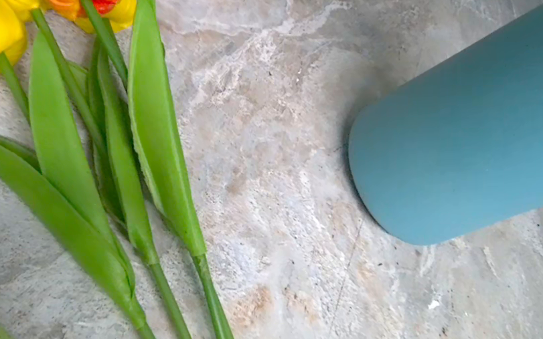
Going straight from the surface at (262, 91) to the surface at (31, 263) covers 17.2 cm.
The surface at (236, 13) sits 30.9 cm from the camera.
In this image, the depth of the surface at (21, 133) is roughly 20.2 cm.
From the camera's viewpoint, the farther of the surface at (533, 264) and the surface at (31, 263) is the surface at (533, 264).
The camera is separated from the surface at (262, 91) by 29.9 cm.
Out of the surface at (348, 158) and the surface at (184, 325), the one further from the camera is the surface at (348, 158).
